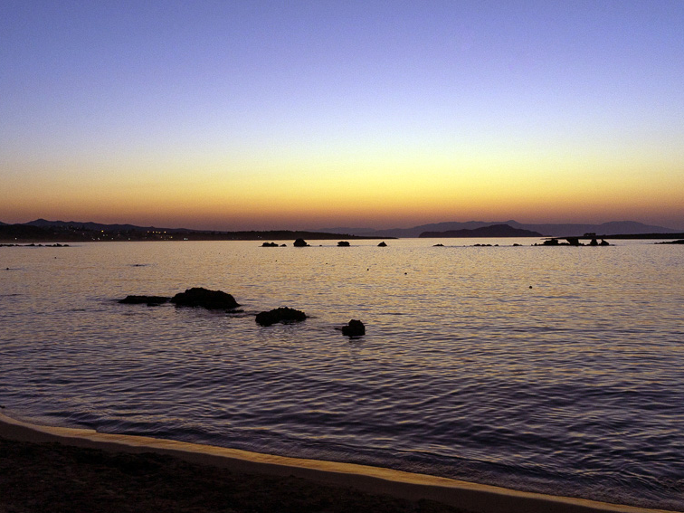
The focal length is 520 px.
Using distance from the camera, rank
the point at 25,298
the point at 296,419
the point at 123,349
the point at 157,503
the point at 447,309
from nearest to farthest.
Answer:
the point at 157,503 → the point at 296,419 → the point at 123,349 → the point at 447,309 → the point at 25,298

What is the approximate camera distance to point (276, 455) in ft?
38.0

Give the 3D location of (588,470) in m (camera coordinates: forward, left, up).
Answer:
(10.90, -5.11, -4.43)

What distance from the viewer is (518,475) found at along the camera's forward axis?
1060 centimetres

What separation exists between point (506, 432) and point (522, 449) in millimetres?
1180

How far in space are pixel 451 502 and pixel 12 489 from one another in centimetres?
754

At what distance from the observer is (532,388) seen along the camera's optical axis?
17.4m

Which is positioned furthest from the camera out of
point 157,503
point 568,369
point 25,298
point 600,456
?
point 25,298

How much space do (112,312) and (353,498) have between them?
33.2 m

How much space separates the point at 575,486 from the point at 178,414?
33.2 ft

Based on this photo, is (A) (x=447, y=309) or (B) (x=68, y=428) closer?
(B) (x=68, y=428)

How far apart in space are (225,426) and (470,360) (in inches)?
460

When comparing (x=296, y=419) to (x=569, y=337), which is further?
(x=569, y=337)

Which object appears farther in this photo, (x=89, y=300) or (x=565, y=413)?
(x=89, y=300)

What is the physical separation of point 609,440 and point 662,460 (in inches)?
55.7

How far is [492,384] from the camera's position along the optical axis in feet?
58.7

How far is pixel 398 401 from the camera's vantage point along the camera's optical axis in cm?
1598

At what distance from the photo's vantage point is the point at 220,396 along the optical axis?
649 inches

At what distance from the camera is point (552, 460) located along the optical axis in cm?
1134

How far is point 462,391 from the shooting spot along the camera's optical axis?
1699cm

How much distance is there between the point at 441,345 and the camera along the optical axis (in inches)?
994

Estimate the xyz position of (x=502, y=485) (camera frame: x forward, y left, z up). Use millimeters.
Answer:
(10144, -3107, -4435)

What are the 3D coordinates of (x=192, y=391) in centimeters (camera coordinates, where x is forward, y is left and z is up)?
(1709, 492, -444)
